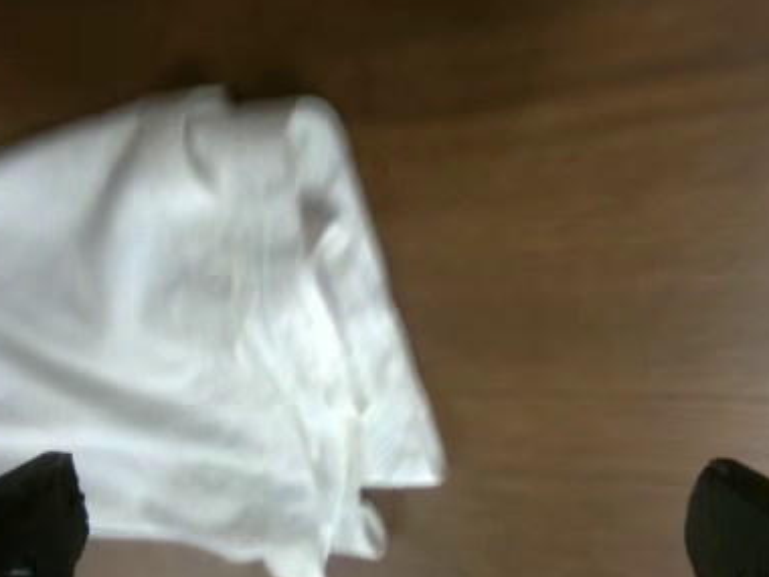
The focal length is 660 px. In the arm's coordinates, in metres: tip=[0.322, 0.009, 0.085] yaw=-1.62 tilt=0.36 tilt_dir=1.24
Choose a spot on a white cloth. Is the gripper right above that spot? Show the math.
White cloth: pixel (98, 294)
Going straight down, the gripper lands at: (508, 272)
Error right in the image ≈ -0.148 m
Error up in the image ≈ -0.030 m
Image right, in the arm's axes = (cos(yaw), sin(yaw)) = (cos(-1.62), sin(-1.62)) = (-0.049, -0.999)
Image up, in the arm's axes = (-sin(yaw), cos(yaw)) = (0.999, -0.049)
Move = error right · image right + error up · image up = -0.148 · (-0.049, -0.999) + (-0.030) · (0.999, -0.049) = (-0.023, 0.149) m
Goal = tip + move = (0.322, 0.009) + (-0.023, 0.149) = (0.299, 0.158) m
Distance to move = √((-0.023)² + 0.149²) = 0.151 m
Lined up (within 0.02 m)? 0.151 ≥ 0.02, so no
